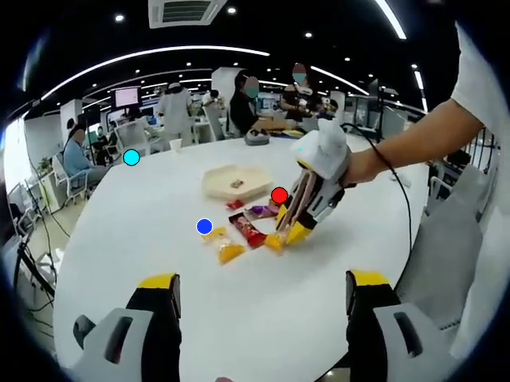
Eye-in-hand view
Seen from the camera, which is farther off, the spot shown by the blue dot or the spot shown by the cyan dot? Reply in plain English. I'd go with the spot shown by the cyan dot.
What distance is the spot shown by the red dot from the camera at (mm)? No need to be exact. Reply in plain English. I'd say 466 mm.
